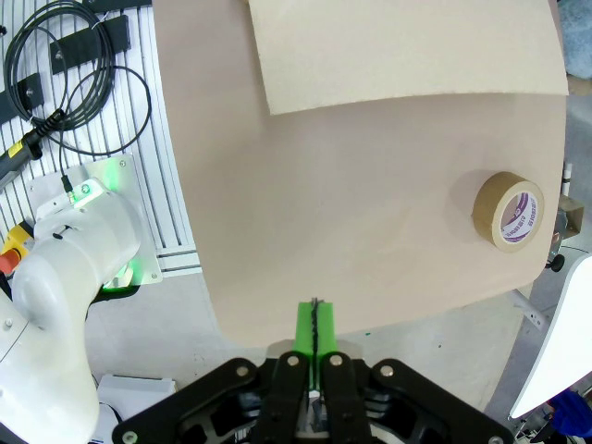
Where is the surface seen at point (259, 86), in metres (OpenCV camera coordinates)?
(-0.042, -0.160, 0.343)

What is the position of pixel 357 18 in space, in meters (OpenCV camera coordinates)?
(0.050, -0.176, 0.232)

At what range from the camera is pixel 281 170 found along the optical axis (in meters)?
0.384

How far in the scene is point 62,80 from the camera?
0.414 meters

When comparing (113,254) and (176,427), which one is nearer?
(176,427)

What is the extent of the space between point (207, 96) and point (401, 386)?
1.130 ft

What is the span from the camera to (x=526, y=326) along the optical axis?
1886 millimetres

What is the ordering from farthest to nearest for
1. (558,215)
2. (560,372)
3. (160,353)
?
(160,353) > (558,215) > (560,372)

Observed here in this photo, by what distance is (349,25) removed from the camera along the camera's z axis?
23.3 centimetres

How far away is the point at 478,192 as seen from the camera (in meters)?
0.426

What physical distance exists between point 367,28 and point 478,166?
275 millimetres

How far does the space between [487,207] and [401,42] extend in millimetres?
272

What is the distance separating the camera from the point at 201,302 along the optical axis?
1470mm

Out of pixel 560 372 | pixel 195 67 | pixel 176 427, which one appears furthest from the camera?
pixel 560 372

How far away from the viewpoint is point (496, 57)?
245 millimetres

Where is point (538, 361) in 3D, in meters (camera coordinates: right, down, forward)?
(0.649, 0.350, 0.666)

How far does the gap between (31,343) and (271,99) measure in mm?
312

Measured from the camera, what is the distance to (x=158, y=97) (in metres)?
0.458

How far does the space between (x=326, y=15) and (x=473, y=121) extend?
0.868 ft

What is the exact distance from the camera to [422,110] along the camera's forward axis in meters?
0.372

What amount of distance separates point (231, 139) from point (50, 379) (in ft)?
1.069

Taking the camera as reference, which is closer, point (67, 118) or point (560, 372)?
point (67, 118)

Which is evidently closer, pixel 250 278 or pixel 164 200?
pixel 250 278
